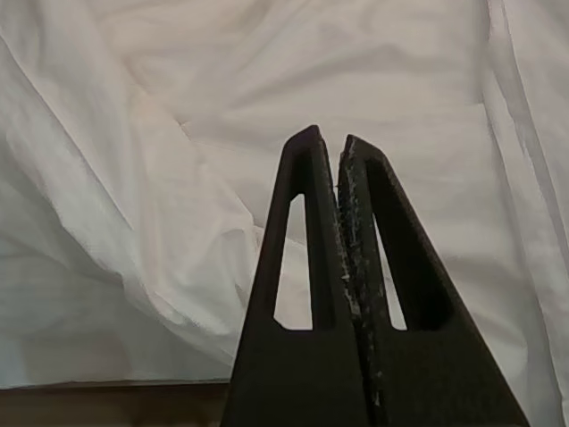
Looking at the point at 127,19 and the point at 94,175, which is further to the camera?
the point at 127,19

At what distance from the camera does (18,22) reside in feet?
1.802

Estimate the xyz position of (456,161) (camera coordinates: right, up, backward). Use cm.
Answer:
(14.0, 4.2, -46.3)

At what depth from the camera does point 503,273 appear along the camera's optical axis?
455 millimetres

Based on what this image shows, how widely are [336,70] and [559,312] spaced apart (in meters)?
0.273

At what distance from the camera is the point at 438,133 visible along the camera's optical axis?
47.2 cm

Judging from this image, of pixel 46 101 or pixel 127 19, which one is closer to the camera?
pixel 46 101

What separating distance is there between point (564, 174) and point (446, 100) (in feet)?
0.385

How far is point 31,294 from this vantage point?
625 millimetres

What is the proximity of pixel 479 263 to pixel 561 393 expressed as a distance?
0.387 feet

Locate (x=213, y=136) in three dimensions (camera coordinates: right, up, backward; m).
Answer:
(-0.062, 0.069, -0.515)

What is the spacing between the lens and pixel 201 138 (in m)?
0.518

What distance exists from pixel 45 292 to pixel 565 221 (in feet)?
1.662

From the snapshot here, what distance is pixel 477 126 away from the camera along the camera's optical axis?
0.472 meters

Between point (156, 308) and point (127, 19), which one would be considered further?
point (127, 19)

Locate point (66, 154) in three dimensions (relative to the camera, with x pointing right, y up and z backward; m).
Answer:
(-0.171, 0.047, -0.457)

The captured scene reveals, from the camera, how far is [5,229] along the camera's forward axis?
54.1 centimetres

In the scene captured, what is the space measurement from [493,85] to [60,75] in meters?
0.368

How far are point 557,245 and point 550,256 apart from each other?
1.0 cm

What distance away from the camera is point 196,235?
1.472ft

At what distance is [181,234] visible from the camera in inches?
17.55
